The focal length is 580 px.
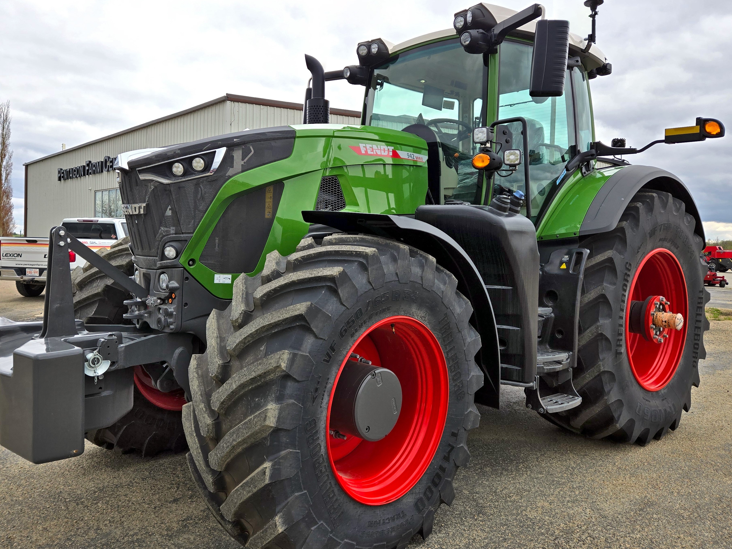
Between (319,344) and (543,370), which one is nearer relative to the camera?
(319,344)

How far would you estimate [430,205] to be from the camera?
3.13 m

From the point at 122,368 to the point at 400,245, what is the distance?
4.06 ft

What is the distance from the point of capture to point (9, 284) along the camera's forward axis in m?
16.4

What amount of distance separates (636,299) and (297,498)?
337 cm

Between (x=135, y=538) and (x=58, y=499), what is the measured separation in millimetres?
668

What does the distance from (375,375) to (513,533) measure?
1.02 meters

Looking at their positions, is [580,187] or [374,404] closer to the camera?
[374,404]

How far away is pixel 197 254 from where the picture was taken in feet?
8.30

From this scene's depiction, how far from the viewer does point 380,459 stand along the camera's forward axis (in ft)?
8.51

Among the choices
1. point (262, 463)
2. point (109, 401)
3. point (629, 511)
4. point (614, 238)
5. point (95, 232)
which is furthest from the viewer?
point (95, 232)

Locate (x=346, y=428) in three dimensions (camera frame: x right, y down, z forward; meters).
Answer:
(-0.08, 0.61, 2.27)

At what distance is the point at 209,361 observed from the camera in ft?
6.72

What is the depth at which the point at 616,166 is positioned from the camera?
14.4 ft

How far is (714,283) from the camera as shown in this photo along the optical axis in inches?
749

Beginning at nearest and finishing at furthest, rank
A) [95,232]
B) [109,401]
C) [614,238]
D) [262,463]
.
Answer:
[262,463], [109,401], [614,238], [95,232]

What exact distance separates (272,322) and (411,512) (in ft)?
3.42

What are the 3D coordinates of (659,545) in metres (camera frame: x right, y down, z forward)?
(1.28, 1.18, 2.52)

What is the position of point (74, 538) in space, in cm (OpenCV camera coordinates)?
(-127, 115, 247)

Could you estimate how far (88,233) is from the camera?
1166cm

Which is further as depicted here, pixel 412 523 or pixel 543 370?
pixel 543 370

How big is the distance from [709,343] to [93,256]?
8.05 metres

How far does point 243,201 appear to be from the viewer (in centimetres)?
258
